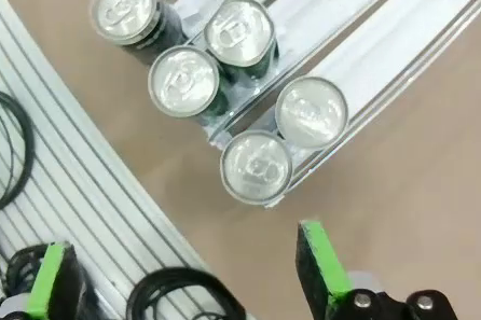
Looking at the ribbed panel and the can tops, what sits nearer the lens is the can tops.
The can tops is approximately 5.4 cm in width.
